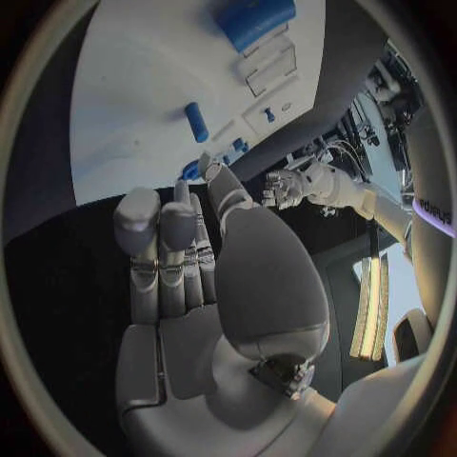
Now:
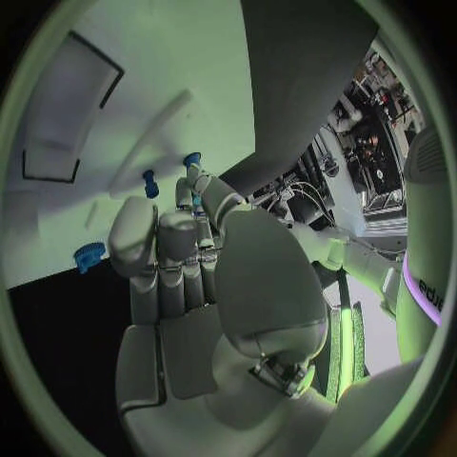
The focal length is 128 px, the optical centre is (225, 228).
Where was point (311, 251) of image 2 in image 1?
[348, 197]
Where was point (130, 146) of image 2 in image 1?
[270, 92]
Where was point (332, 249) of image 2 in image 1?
[366, 199]
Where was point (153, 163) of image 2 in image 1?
[272, 104]
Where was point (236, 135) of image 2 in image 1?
[306, 98]
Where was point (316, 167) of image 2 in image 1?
[355, 131]
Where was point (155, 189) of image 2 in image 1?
[273, 118]
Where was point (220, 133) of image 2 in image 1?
[300, 96]
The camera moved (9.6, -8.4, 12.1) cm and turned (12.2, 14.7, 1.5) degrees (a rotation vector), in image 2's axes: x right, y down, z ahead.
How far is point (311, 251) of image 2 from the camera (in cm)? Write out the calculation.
Match in image 1: (348, 197)
Lens distortion: too large to triangulate
Depth by eye: about 36.7 cm
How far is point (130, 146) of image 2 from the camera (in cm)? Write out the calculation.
Match in image 1: (270, 92)
Lens distortion: too large to triangulate
Depth by eye: about 7.7 cm
